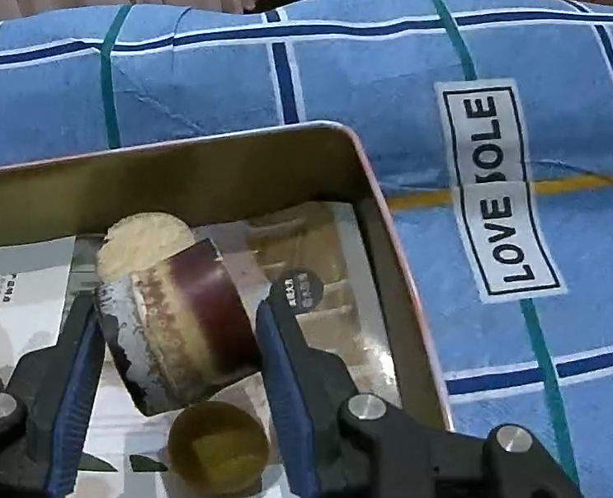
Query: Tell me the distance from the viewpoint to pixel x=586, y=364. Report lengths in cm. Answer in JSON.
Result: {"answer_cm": 15.8}
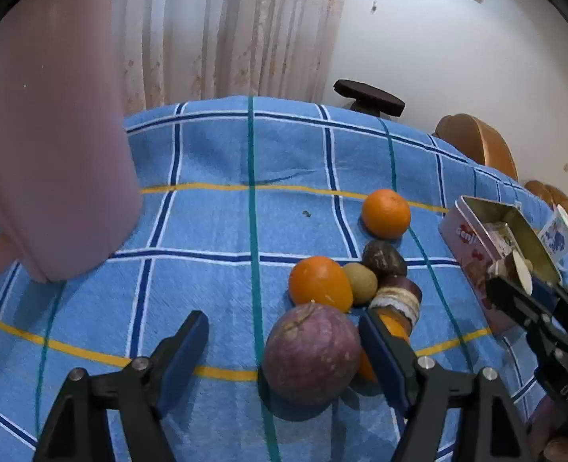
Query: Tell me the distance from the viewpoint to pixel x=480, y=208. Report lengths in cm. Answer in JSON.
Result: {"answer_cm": 23.9}
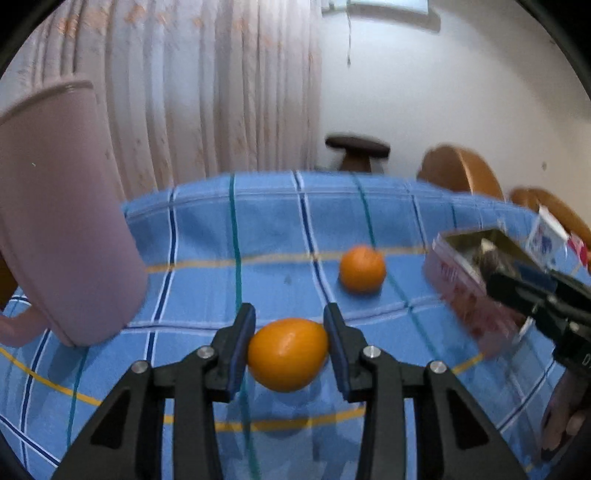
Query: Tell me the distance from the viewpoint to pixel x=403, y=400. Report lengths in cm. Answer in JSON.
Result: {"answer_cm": 5.1}
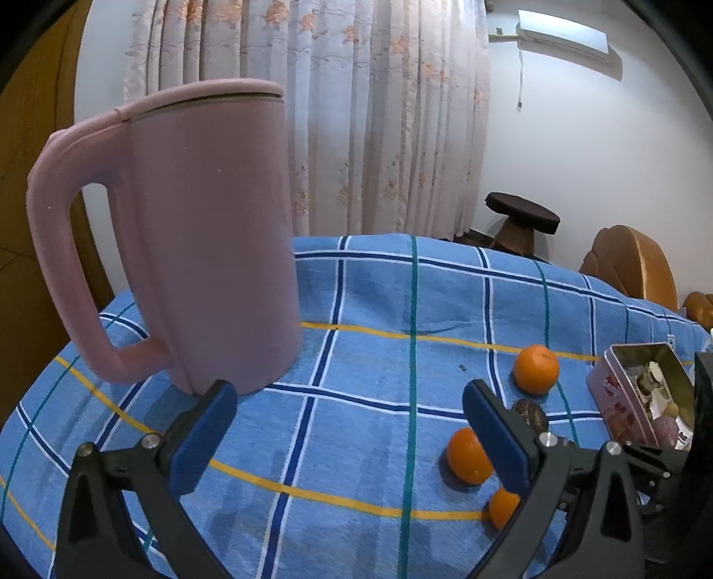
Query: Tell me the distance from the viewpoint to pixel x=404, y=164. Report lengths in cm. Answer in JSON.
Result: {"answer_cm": 123.7}
